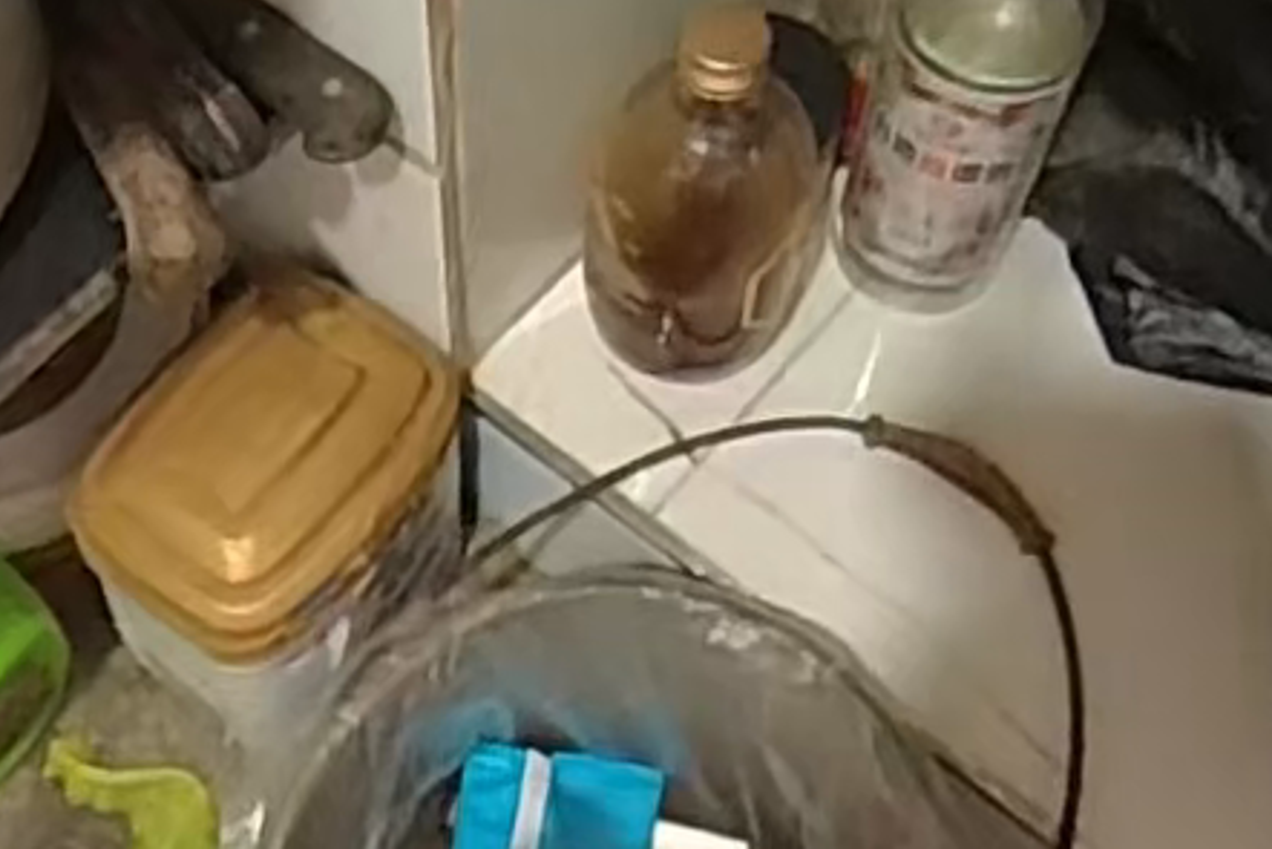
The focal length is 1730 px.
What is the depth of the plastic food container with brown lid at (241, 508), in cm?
72.1
